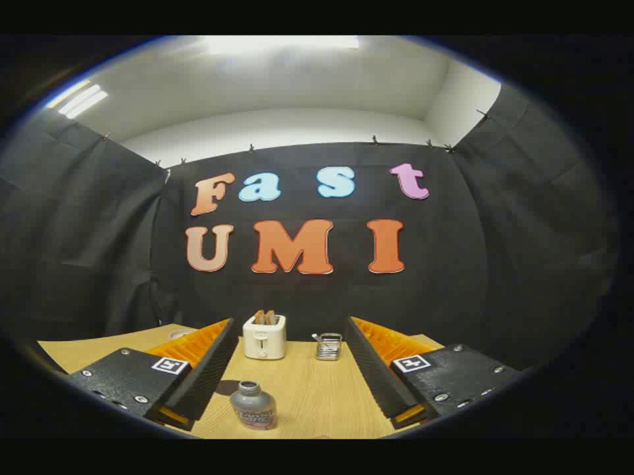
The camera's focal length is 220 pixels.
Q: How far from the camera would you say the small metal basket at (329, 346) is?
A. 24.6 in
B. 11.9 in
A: A
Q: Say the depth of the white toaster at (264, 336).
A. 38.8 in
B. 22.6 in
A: B
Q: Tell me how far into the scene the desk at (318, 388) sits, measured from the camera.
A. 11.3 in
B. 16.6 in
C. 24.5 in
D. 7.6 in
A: B
